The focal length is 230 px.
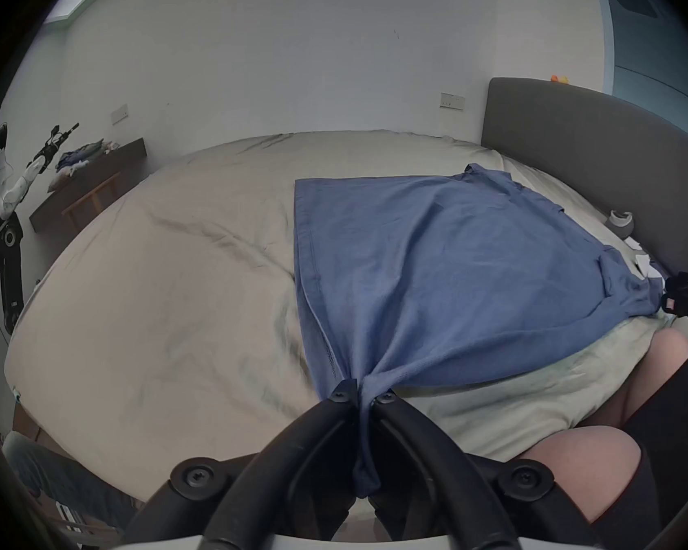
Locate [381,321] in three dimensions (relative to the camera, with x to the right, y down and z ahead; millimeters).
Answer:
(31, 39, 190)

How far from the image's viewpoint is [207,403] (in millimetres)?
150

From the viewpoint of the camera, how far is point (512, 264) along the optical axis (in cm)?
25.1

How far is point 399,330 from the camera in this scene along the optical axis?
182 millimetres

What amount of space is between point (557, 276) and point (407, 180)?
0.364m

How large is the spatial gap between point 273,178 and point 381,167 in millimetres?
283

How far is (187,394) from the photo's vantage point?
0.154 m

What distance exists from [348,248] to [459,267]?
0.446 ft

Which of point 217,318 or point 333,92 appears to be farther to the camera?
point 333,92

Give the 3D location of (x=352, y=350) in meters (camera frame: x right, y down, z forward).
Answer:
(0.006, 0.056, 0.166)

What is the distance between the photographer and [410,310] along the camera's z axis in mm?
199

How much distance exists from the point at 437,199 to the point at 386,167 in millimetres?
244

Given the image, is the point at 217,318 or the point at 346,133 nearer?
the point at 217,318

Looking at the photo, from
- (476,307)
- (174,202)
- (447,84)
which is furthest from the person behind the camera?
(447,84)

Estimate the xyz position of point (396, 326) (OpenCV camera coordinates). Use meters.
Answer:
(0.044, 0.043, 0.188)

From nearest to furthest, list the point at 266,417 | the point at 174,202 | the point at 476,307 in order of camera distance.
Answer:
1. the point at 266,417
2. the point at 476,307
3. the point at 174,202

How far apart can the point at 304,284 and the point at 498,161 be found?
103.6cm

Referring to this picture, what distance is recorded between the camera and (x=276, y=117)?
1.104 metres

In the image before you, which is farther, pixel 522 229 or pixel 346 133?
pixel 346 133

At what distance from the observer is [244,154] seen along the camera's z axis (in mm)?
825

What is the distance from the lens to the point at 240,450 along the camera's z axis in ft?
0.412

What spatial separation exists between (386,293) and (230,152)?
1.064m

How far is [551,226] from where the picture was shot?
1.076 feet
